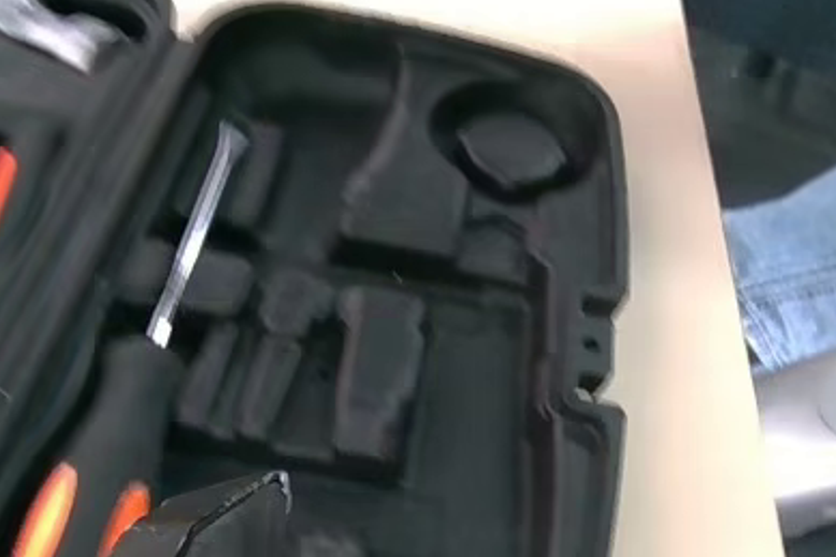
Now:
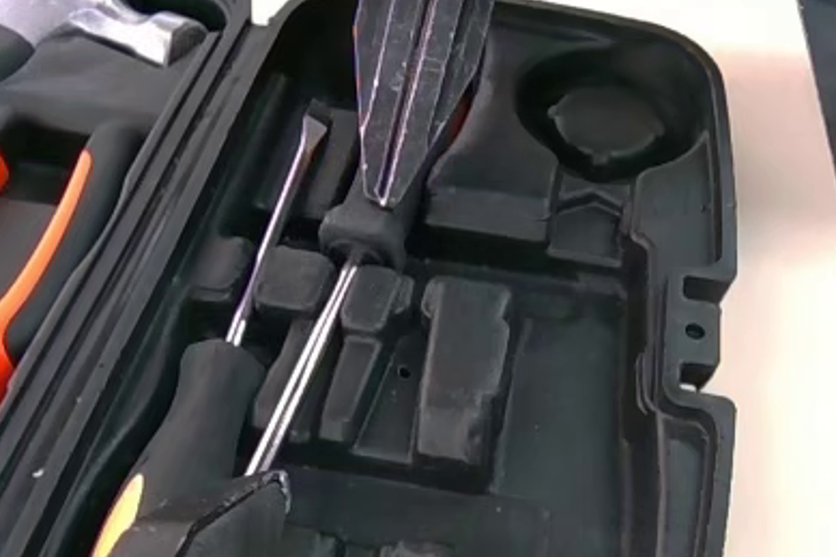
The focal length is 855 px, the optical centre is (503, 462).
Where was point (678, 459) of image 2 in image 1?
[573, 459]
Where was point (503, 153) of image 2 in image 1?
[418, 173]
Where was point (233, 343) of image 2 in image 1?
[159, 343]
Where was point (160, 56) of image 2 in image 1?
[81, 62]
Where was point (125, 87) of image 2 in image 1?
[46, 89]
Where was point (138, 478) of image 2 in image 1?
[69, 471]
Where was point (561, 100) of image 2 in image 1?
[472, 126]
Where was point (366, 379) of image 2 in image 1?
[287, 381]
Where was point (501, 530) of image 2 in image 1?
[412, 522]
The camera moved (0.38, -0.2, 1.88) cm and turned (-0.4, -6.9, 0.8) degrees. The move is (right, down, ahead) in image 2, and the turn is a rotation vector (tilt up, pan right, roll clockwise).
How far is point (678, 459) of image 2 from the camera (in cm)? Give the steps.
In image 1: (573, 459)
Lens distortion: small
With the camera's turn undone = (573, 459) rotated by (0.4, 6.9, -0.8) degrees = (678, 451)
Disparity in y = 451 − 459 = -8 px, too small to triangulate
Depth ≈ 18.9 cm
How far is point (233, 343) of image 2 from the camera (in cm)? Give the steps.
In image 1: (159, 343)
Lens distortion: small
With the camera's turn undone = (159, 343) rotated by (0.4, 6.9, -0.8) degrees = (272, 346)
Disparity in x = 272 − 233 = 39 px
Pixels from centre = 272 − 503 = -231 px
Depth = (focal length × move right − pixels from centre × move ahead) ÷ disparity = (855 × 0.38 − (-231) × 1.88) ÷ 39 = (324.9 − (-434.28)) ÷ 39 = 759.18 ÷ 39 = 19.5 cm
